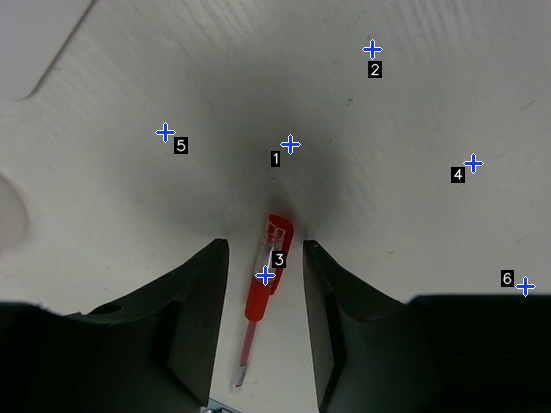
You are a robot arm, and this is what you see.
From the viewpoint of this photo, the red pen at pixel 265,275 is 16.0 centimetres away.
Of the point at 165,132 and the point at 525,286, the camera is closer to the point at 165,132.
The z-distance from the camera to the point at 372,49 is 10.9 centimetres.
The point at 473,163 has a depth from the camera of 13.2 centimetres.
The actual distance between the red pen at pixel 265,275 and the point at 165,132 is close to 7.8 centimetres.
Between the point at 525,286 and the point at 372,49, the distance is 14.8 centimetres.
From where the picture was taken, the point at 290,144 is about 12.9 centimetres away.
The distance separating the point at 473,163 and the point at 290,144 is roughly 7.3 centimetres.
